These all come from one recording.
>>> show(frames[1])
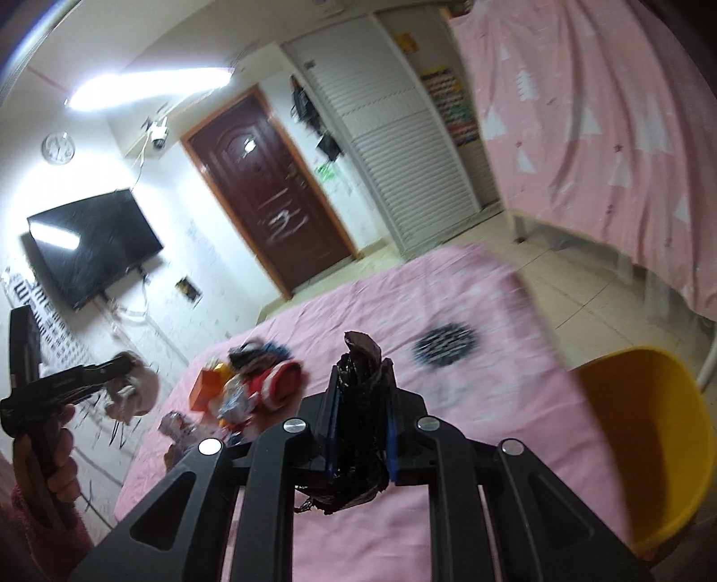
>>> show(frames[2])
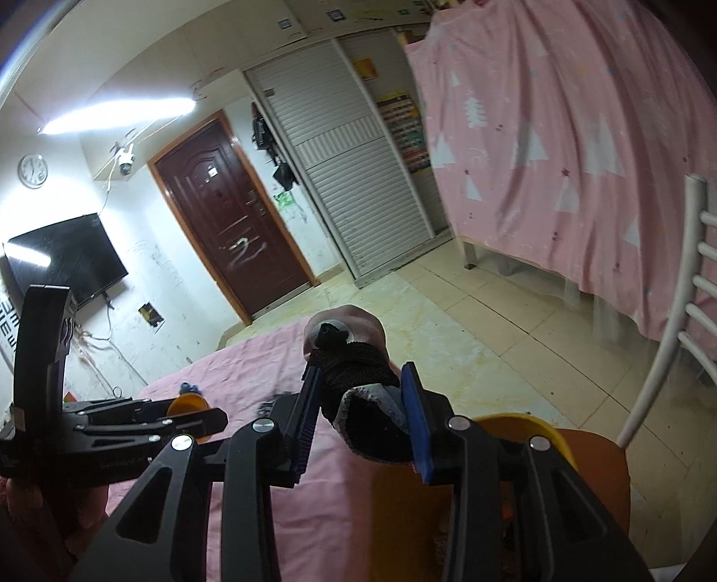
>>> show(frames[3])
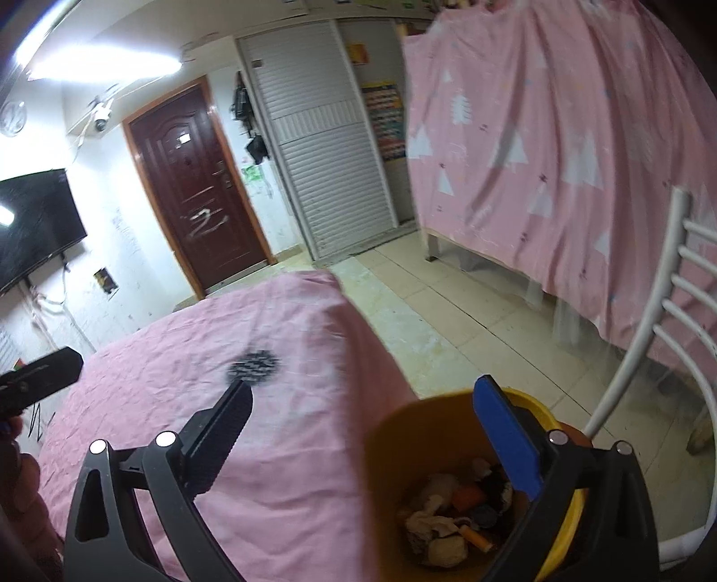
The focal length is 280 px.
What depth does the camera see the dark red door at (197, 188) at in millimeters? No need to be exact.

2039 millimeters.

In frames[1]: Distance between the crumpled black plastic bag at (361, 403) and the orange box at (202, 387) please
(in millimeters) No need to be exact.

259 millimeters.

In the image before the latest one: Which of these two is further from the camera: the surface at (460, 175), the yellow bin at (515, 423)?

The surface at (460, 175).

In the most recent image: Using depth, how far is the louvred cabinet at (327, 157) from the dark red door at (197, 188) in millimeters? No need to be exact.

1278 millimeters.

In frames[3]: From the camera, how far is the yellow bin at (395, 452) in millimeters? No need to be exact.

302 millimeters.

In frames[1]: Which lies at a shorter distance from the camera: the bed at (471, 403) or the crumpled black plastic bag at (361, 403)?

The crumpled black plastic bag.

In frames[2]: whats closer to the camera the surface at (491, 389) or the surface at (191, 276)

The surface at (491, 389).

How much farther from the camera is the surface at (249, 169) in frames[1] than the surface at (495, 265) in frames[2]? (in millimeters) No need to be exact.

584 millimeters.

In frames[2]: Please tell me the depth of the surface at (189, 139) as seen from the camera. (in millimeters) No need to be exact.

1870 millimeters.

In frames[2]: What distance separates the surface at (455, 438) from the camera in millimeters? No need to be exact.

71 millimeters.

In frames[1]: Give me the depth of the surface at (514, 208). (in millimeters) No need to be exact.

1400 millimeters.

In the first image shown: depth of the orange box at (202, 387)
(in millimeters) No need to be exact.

269 millimeters.

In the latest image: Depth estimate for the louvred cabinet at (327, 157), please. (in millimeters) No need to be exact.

1791 millimeters.

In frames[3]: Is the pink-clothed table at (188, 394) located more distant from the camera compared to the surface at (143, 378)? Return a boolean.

False

